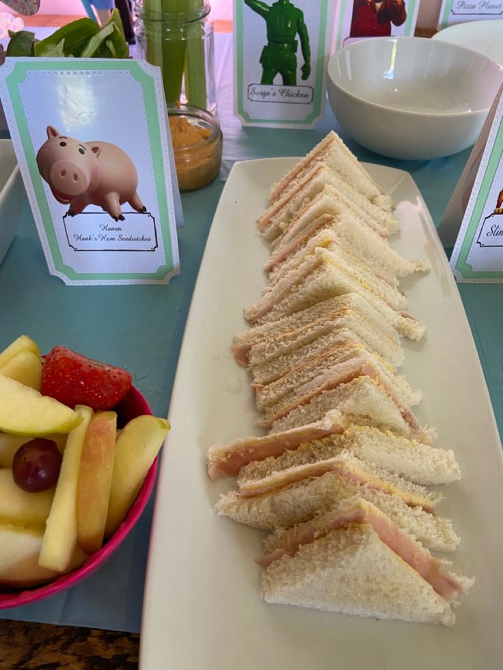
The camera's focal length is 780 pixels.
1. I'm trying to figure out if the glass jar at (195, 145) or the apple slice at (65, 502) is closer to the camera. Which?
That's the apple slice.
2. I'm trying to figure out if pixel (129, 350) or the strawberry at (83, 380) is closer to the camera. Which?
That's the strawberry at (83, 380).
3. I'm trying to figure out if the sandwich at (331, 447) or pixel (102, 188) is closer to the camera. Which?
That's the sandwich at (331, 447).
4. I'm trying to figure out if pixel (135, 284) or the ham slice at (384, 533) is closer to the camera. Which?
That's the ham slice at (384, 533).
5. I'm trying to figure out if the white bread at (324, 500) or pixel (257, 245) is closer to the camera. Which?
That's the white bread at (324, 500).
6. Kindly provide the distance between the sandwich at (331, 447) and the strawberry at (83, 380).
12.1 cm or so.
